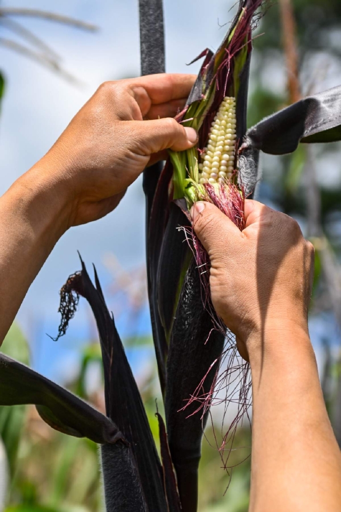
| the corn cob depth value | 80.5 cm |
